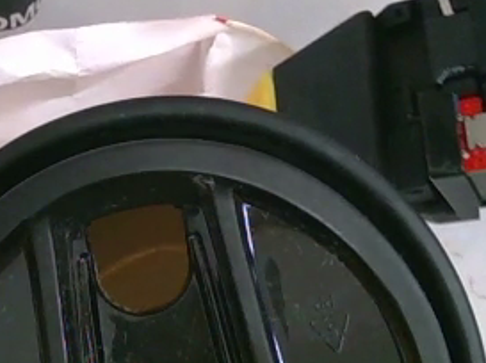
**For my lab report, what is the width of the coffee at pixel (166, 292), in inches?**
roughly 0.5 in

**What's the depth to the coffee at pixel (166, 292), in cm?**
roughly 9.6 cm

